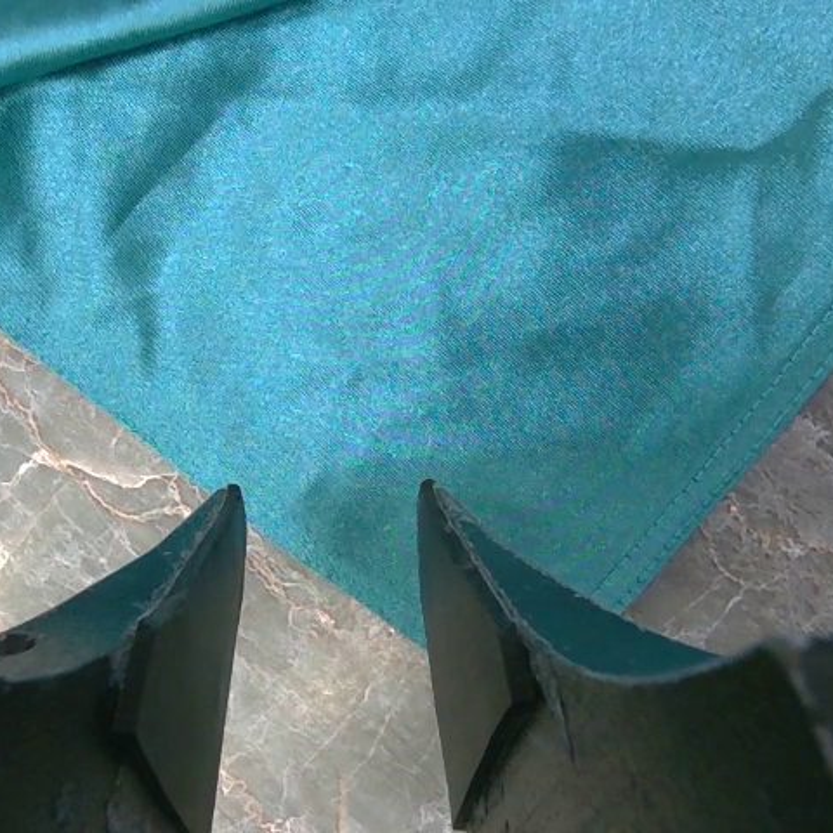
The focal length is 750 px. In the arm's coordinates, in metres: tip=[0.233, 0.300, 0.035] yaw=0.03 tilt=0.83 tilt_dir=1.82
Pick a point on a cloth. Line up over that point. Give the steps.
Cloth: at (486, 243)
Where the gripper would land: (357, 482)
Gap right in the picture: about 0.029 m
Gap up in the picture: about 0.053 m
Picture right, in the arm's axes = (cos(yaw), sin(yaw)) = (cos(0.03), sin(0.03)) = (1.000, 0.030)
Picture up, in the arm's axes = (-sin(yaw), cos(yaw)) = (-0.030, 1.000)
Move = gap right * picture right + gap up * picture up = 0.029 * (1.000, 0.030) + 0.053 * (-0.030, 1.000) = (0.027, 0.054) m
Goal = tip + move = (0.233, 0.300) + (0.027, 0.054) = (0.260, 0.354) m
Distance to move = sqrt(0.027^2 + 0.054^2) = 0.060 m
Already lined up (within 0.02 m)? 0.060 >= 0.02, so no
